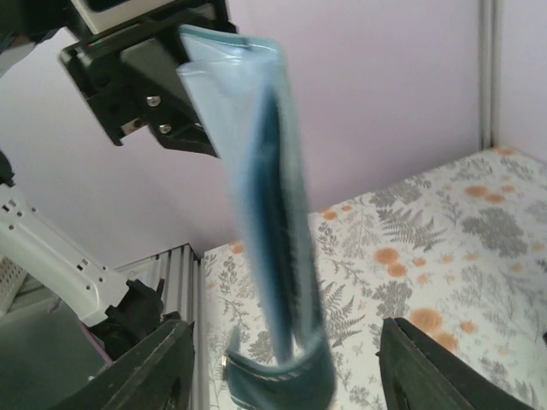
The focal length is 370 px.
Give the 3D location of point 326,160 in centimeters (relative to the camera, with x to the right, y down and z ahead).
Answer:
(11.6, -9.7, 79.2)

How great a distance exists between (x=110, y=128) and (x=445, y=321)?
0.473m

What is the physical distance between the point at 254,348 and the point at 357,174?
0.450 metres

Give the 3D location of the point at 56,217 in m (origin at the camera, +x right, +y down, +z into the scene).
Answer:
(-0.440, 0.025, 0.752)

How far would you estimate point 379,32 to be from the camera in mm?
680

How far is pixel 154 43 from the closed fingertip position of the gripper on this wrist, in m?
0.166

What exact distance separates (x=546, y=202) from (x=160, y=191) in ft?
2.369

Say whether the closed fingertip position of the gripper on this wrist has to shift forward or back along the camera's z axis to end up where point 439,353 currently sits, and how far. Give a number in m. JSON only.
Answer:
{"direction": "back", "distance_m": 0.025}

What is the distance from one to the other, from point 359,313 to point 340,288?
0.199ft

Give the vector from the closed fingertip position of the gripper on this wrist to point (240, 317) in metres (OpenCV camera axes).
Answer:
(-0.059, 0.152, 0.513)

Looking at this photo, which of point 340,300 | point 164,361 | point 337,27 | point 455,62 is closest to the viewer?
point 164,361

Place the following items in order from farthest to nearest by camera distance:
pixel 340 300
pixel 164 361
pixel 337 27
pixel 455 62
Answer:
pixel 455 62 > pixel 337 27 > pixel 340 300 > pixel 164 361

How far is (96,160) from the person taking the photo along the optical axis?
2.331 ft

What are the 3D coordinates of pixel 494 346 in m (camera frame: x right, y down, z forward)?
(0.273, 0.175, 0.441)

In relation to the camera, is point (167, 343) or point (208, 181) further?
point (208, 181)

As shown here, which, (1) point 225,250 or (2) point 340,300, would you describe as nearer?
(2) point 340,300

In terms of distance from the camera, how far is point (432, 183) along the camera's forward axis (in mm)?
762

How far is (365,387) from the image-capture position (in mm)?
448

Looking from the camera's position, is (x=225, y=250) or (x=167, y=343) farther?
(x=225, y=250)

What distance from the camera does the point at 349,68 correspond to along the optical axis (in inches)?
27.77

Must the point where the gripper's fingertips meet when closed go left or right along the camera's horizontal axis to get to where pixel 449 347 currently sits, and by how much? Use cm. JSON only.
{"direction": "right", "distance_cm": 22.0}

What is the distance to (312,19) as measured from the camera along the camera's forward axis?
650 mm

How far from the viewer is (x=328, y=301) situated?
580 mm

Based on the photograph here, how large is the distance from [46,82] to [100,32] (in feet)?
1.761

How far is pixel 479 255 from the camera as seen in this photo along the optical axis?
565mm

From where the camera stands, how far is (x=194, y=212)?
31.56 inches

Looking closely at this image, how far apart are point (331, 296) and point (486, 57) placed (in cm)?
57.9
